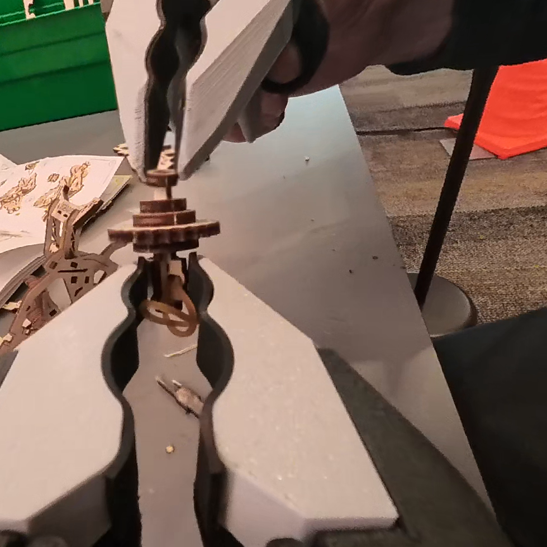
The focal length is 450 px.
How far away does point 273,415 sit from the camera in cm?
7.9

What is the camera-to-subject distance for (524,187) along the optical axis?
157.5 centimetres

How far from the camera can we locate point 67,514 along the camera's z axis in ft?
0.188

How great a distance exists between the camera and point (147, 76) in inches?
5.40

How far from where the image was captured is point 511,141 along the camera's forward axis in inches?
67.54

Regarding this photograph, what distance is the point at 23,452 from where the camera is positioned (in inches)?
2.46

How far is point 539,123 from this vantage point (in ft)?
5.587
